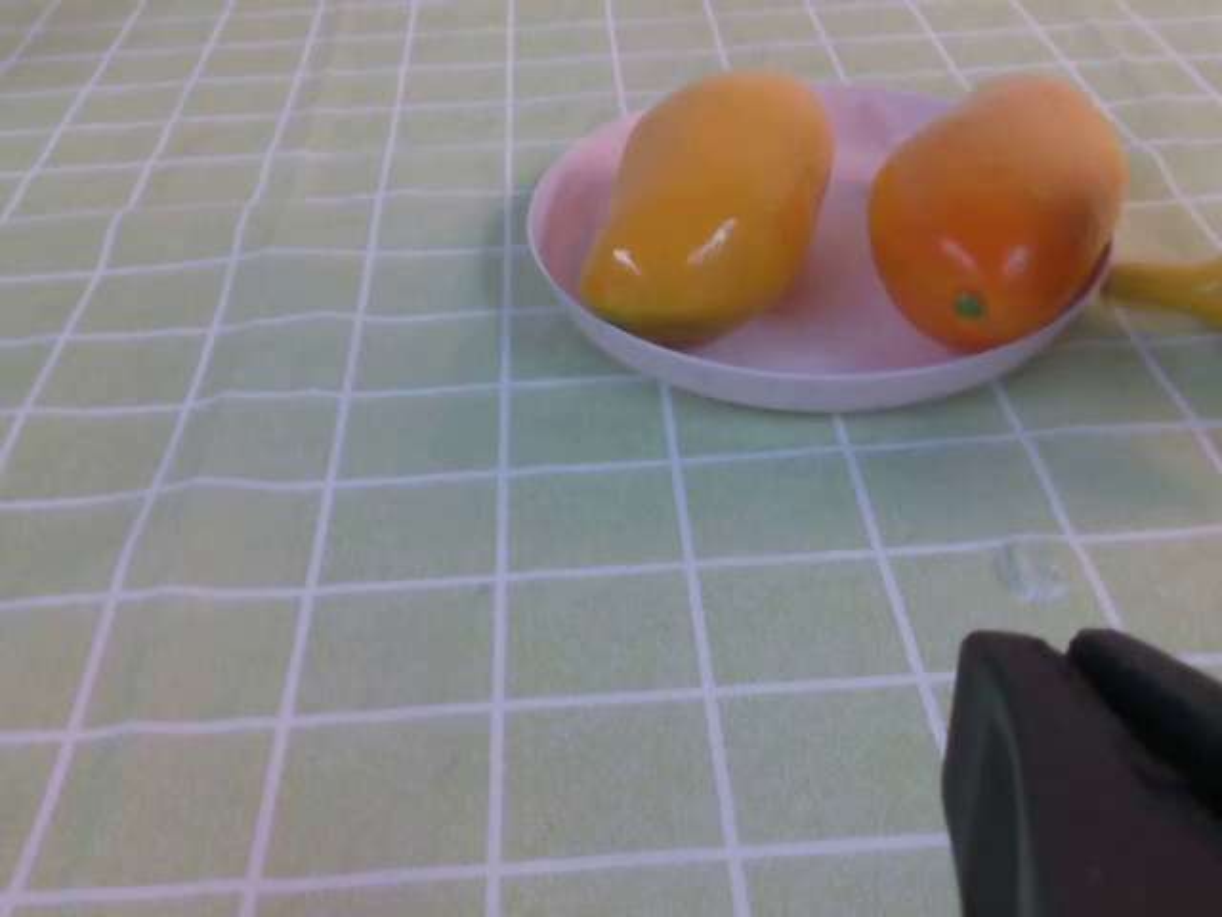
Measure the width of one of the mangoes from the image. A rough figure will do. Use a full sentence.
Answer:
For one of the mangoes, the width is 6 cm.
What's the distance from my viewpoint to the mangoes? A rough figure will do. Use a full sentence.
Answer:
The mangoes have a depth from the camera of 33 cm.
